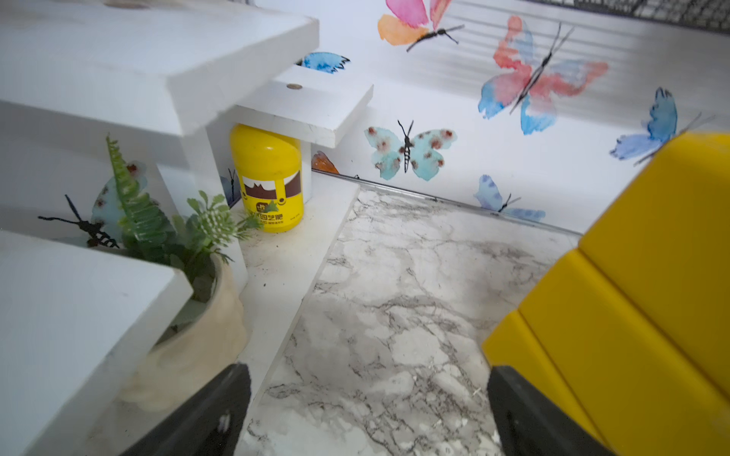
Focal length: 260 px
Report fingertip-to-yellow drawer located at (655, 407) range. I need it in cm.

16.6

